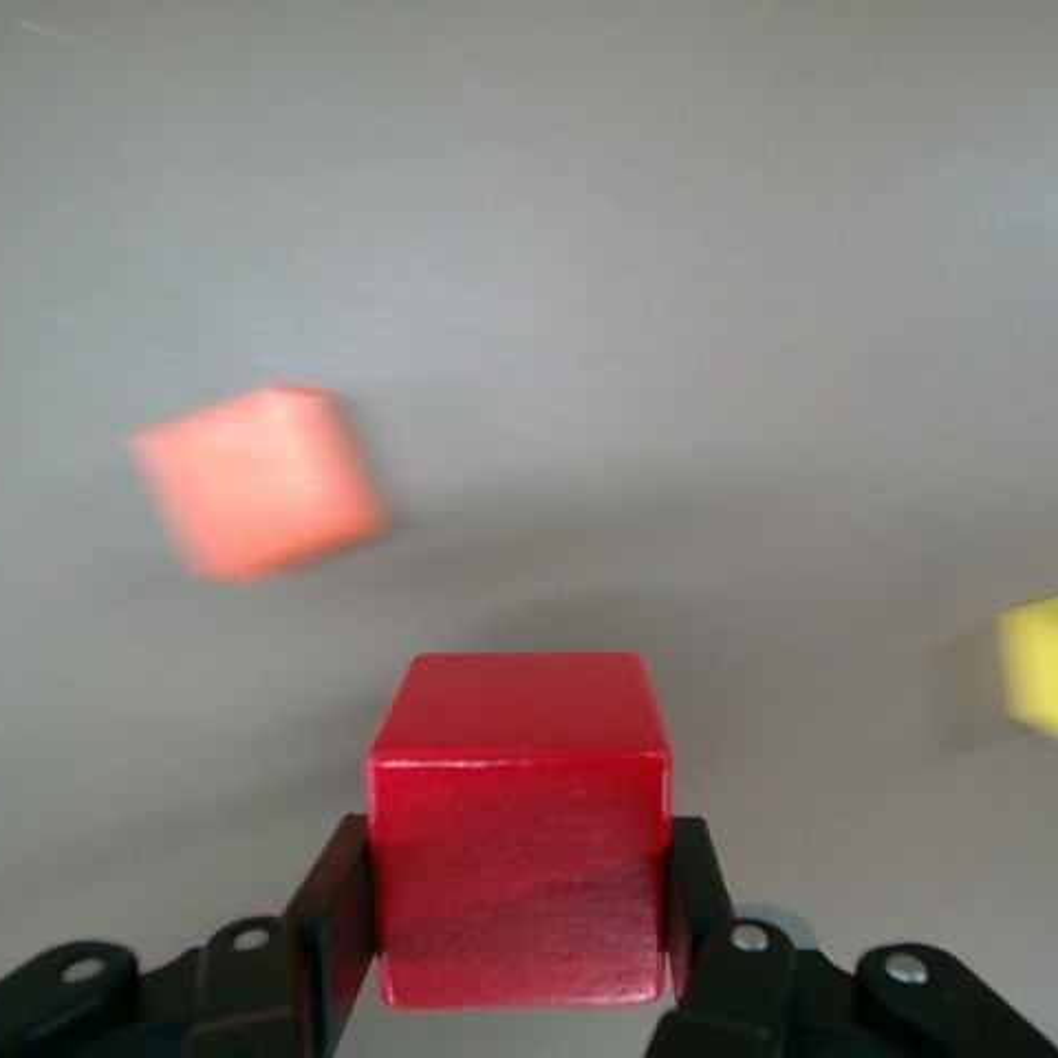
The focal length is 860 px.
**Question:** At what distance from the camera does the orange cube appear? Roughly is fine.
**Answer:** 27 cm

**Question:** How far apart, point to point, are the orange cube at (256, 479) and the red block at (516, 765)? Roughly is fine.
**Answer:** 17 cm

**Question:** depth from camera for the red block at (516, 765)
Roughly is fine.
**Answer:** 14 cm

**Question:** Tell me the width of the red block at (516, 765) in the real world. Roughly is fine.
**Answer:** 5 cm

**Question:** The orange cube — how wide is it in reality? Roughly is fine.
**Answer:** 7 cm

